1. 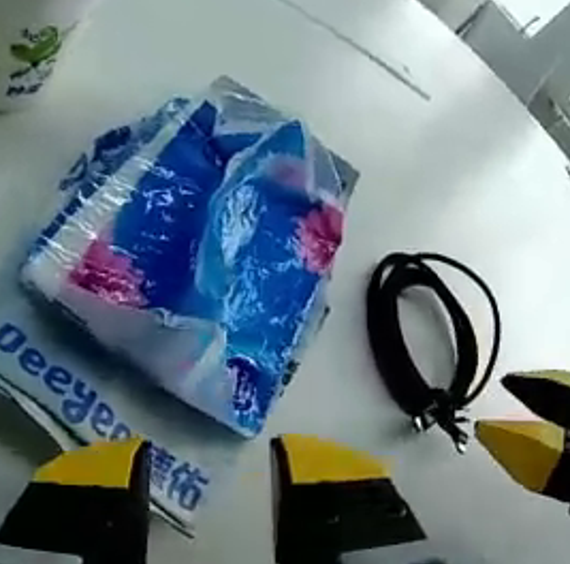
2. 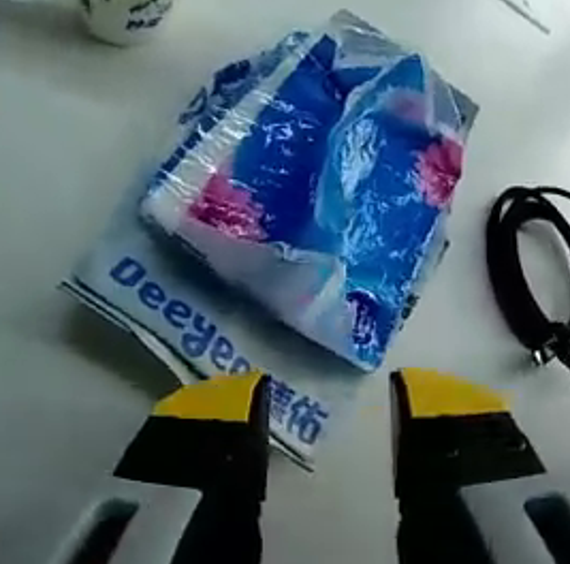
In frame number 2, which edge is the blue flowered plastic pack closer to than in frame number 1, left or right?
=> Right.
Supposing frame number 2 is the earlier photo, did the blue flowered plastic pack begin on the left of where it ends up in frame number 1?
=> No.
